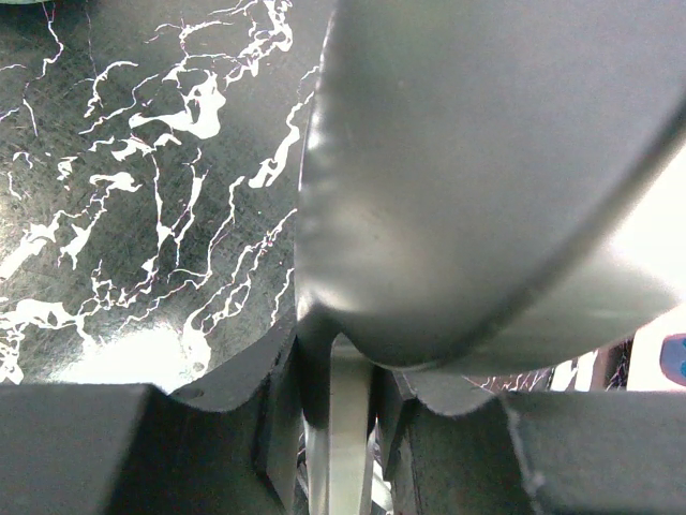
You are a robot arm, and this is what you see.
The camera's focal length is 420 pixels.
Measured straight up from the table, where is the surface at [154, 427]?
218 millimetres
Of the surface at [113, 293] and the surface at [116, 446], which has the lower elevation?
the surface at [113, 293]
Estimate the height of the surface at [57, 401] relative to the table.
215 millimetres
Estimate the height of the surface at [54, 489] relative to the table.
219 millimetres
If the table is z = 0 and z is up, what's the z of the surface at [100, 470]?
221 millimetres
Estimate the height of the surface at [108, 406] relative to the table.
217 millimetres
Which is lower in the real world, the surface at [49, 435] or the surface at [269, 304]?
the surface at [269, 304]
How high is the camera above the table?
256 millimetres
